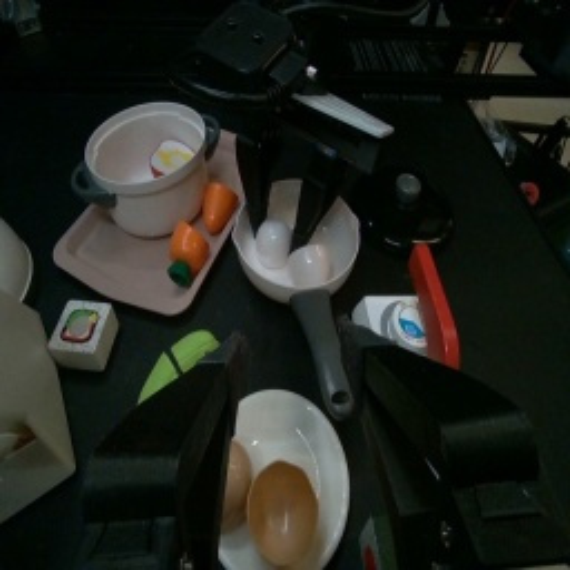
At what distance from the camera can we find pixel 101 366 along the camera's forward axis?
11.35 inches

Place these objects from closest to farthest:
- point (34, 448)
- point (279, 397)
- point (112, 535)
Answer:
1. point (112, 535)
2. point (34, 448)
3. point (279, 397)

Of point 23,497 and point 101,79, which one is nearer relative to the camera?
point 23,497

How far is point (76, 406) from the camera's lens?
0.280 meters

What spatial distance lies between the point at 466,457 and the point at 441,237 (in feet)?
1.113

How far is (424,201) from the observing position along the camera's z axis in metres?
0.399

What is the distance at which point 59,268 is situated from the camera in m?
0.352

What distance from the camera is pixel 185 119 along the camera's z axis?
0.397 m

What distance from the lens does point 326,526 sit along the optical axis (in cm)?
23.2

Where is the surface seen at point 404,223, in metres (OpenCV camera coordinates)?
(0.128, -0.052, 0.380)

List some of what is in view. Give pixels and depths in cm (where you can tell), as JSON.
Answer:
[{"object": "plate", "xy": [288, 426], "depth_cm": 26.9}, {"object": "brown egg", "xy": [281, 510]}]

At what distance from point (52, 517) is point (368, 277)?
303 millimetres

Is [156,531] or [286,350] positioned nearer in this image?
[156,531]

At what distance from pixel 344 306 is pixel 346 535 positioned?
0.153 meters

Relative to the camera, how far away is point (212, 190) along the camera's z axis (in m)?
0.375

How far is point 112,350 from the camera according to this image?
306 mm

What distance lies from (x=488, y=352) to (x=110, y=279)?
36.1cm

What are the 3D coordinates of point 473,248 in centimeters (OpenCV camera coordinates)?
(20.8, -3.3, 38.5)
